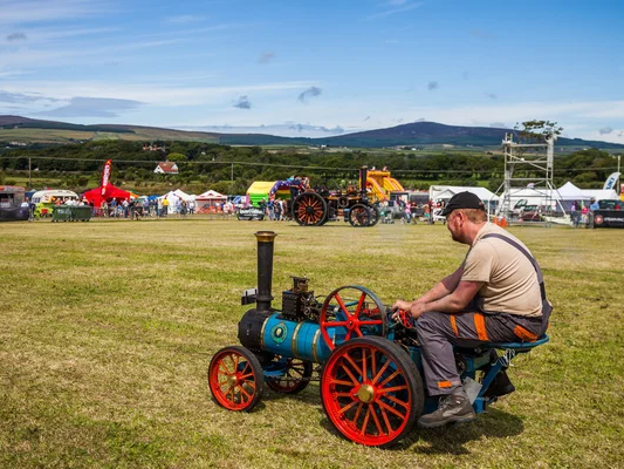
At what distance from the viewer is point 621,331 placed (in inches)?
308

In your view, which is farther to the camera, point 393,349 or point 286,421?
point 286,421

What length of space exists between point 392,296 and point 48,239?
12.7m

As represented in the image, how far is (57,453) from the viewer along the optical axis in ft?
13.1

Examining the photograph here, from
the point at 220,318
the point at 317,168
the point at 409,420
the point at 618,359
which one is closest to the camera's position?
the point at 409,420

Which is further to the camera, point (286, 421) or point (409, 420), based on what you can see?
point (286, 421)

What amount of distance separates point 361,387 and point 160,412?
159 cm

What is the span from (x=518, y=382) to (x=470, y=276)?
2.26 metres

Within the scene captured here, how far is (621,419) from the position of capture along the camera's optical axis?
4877mm

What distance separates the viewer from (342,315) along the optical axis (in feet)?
14.9

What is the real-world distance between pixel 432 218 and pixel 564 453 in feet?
108

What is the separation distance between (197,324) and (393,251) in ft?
30.8

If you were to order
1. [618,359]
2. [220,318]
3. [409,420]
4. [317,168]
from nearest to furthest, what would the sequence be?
1. [409,420]
2. [618,359]
3. [220,318]
4. [317,168]

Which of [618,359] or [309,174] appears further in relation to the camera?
[309,174]

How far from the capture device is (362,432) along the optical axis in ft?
13.7

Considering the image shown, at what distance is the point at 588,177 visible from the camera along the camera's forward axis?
243ft

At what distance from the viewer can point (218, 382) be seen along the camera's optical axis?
5.01 metres

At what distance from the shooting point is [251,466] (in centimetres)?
388

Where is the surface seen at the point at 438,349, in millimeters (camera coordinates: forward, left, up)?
(3975, -765, -698)

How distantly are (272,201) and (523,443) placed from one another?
3665 centimetres

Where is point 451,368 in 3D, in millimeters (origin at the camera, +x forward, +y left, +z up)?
(3955, -839, -808)

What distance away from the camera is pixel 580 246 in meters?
19.7

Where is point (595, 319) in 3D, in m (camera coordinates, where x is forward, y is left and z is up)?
(8.44, -3.64, -1.09)
